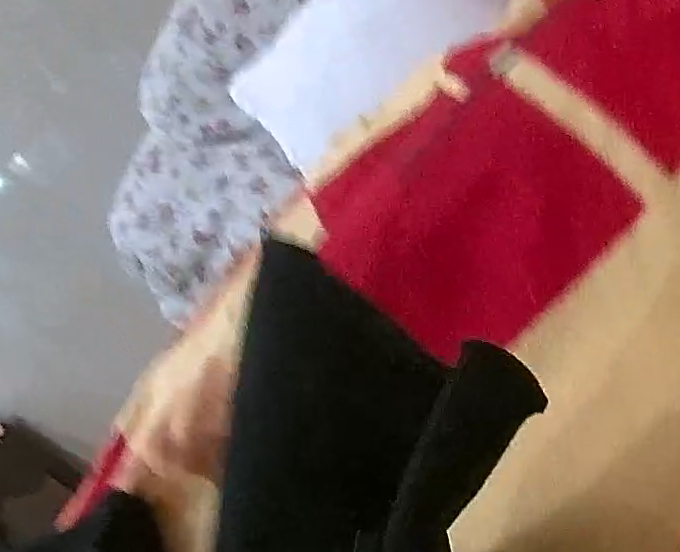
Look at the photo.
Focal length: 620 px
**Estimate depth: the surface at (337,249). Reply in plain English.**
Relative to the camera, the surface at (337,249) sits at a depth of 25.2 cm.

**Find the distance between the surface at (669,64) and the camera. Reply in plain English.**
Measured from the camera, the surface at (669,64) is 16.9 cm away.

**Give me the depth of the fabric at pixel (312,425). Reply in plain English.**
The distance from the camera to the fabric at pixel (312,425) is 13.0 cm.

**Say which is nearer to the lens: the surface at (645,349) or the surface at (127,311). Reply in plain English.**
Comparing the surface at (645,349) and the surface at (127,311), the smaller distance from the camera belongs to the surface at (645,349).

